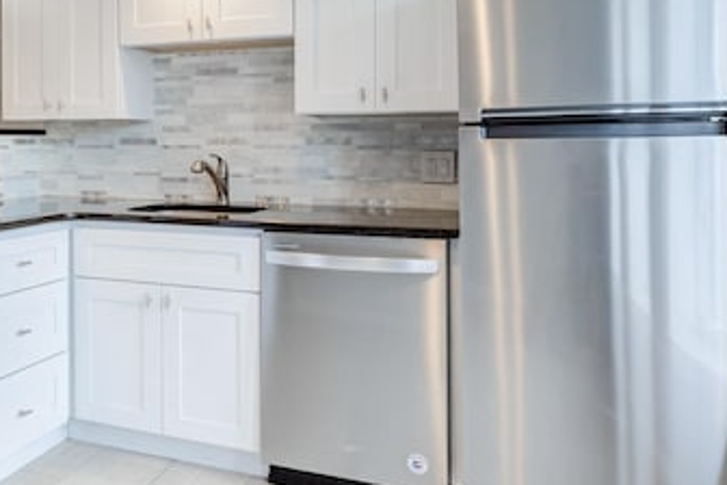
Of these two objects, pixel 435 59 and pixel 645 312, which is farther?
pixel 435 59

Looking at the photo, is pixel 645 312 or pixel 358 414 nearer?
pixel 645 312

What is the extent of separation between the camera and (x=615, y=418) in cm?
207

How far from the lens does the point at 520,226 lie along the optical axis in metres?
2.08

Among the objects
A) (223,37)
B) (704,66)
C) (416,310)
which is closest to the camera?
(704,66)

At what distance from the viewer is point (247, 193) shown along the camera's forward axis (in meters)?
3.11

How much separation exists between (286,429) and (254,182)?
1124mm

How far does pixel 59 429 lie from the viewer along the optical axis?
273 centimetres

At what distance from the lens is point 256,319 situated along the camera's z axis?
2.48 meters

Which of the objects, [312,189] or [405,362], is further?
[312,189]

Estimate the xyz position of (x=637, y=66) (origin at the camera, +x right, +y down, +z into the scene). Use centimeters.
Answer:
(71, -47, 195)

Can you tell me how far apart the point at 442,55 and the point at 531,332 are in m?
1.01

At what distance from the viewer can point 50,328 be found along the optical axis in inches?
101

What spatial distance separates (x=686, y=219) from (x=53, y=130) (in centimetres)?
283

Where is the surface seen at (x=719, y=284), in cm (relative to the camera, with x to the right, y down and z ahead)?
(89, 10, 199)

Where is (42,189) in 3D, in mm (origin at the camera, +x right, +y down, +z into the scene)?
(-1655, -267, 3396)

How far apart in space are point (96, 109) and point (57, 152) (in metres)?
0.61

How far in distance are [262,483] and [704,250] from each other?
1.59 meters

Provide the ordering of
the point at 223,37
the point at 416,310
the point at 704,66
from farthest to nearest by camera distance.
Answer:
the point at 223,37 > the point at 416,310 > the point at 704,66

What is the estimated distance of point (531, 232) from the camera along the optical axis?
207cm

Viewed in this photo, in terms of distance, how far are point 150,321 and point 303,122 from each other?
3.51 feet

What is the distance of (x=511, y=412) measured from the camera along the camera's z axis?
7.08 ft

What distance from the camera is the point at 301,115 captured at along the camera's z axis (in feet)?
9.57
